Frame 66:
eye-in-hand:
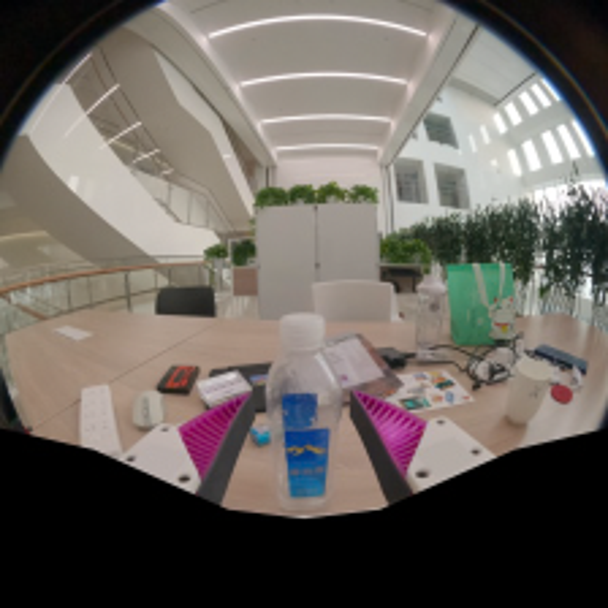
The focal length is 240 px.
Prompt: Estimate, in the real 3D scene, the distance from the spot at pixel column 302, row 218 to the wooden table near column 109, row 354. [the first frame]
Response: 270 cm

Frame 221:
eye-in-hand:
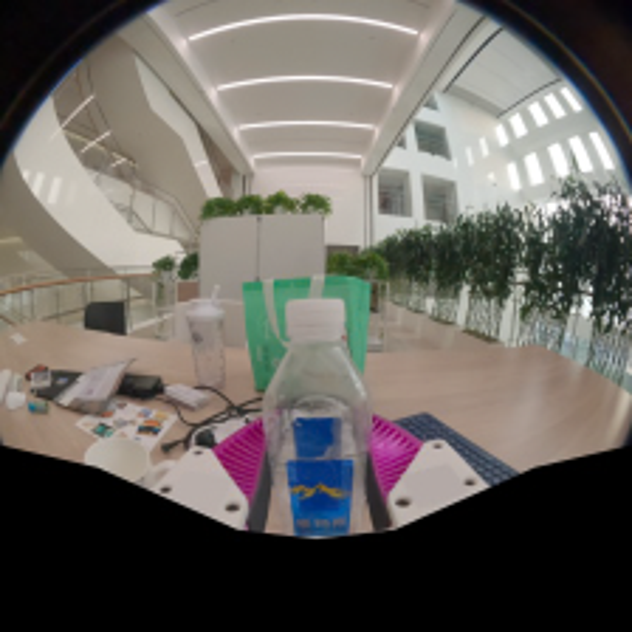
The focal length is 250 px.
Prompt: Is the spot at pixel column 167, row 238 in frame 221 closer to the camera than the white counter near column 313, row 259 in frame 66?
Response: no

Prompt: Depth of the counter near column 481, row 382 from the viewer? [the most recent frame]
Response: 57 cm

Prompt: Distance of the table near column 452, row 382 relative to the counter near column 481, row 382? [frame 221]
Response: 9 cm

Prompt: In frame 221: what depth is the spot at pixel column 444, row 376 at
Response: 63 cm

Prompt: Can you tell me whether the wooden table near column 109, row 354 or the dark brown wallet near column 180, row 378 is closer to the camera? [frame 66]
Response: the dark brown wallet

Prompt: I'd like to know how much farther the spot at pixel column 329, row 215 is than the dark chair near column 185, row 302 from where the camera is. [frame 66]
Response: 146 cm

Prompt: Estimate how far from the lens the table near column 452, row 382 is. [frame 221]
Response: 59 cm

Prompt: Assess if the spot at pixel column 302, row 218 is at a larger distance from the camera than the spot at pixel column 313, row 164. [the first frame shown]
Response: no

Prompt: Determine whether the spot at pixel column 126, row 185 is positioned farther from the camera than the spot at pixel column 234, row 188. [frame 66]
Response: no

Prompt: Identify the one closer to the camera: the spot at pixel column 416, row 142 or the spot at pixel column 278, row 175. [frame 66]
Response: the spot at pixel column 416, row 142

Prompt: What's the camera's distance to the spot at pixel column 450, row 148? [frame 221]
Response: 477 cm

